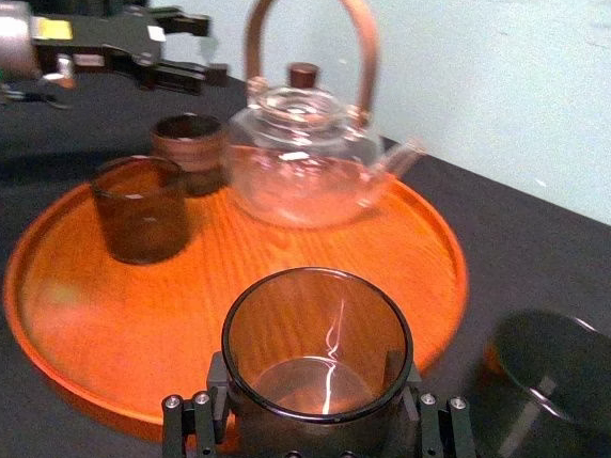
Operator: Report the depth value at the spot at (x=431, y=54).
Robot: 0.491 metres
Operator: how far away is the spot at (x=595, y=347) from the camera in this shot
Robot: 0.207 metres
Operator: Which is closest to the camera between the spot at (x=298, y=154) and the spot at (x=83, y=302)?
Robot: the spot at (x=83, y=302)
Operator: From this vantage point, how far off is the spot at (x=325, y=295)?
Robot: 0.186 metres
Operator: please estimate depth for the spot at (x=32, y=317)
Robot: 0.261 metres
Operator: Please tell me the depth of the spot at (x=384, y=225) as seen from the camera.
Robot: 0.373 metres
